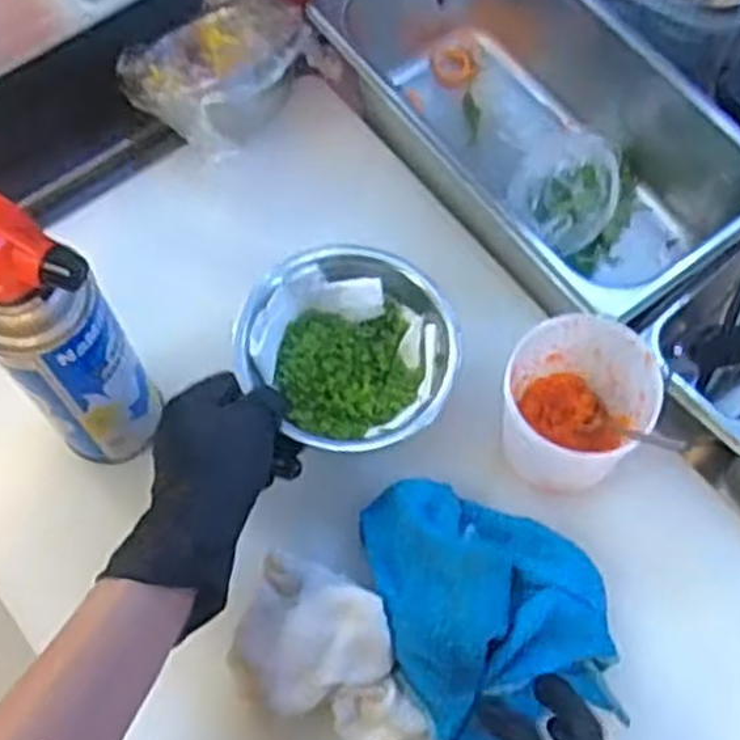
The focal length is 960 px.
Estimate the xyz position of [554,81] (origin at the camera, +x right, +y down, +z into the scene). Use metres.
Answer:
(0.151, -0.233, 0.795)

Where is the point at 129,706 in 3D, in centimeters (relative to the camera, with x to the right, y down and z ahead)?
(-11.6, 16.2, 45.5)

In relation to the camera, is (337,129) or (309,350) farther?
(337,129)

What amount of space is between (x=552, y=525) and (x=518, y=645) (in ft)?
0.342

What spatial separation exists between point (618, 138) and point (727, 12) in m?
0.118

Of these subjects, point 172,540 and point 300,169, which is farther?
point 300,169

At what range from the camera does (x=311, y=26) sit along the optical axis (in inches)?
28.21

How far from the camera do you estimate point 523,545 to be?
1.882ft

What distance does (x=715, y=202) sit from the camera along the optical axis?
688 millimetres

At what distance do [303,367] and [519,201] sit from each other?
0.220 meters

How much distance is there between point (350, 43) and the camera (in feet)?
2.379

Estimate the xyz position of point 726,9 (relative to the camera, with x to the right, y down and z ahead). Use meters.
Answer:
(0.269, -0.270, 0.736)

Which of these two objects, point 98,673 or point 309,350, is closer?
point 98,673

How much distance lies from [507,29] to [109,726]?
648 millimetres

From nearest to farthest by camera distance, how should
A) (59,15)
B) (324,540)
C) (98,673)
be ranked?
(98,673) < (324,540) < (59,15)

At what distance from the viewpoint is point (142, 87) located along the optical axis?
72.4cm

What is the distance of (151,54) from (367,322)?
278 mm

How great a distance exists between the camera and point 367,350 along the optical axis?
639 millimetres

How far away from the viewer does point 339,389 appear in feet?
2.048

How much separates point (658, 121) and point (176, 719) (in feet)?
1.778

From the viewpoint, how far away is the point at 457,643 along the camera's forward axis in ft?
1.774

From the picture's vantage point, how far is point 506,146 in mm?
753

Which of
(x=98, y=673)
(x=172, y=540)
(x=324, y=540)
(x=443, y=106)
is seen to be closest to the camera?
(x=98, y=673)
